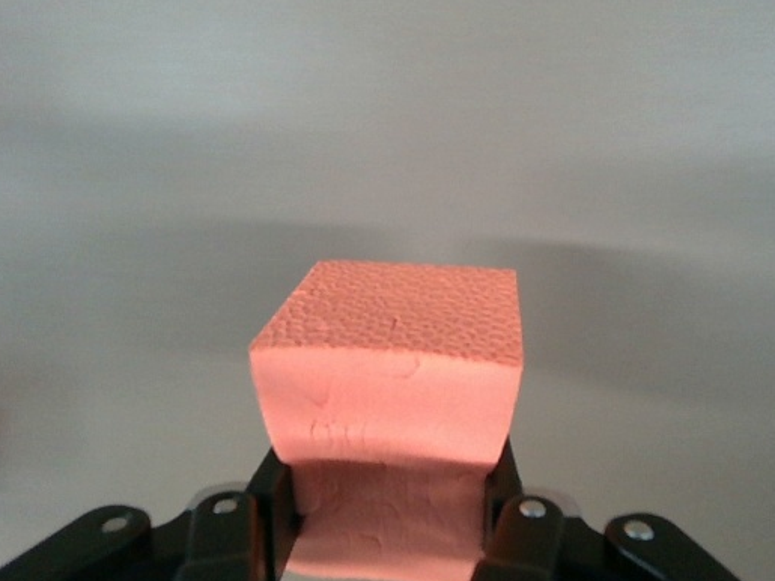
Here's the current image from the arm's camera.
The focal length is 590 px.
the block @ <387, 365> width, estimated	6 centimetres
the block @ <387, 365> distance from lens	13 centimetres
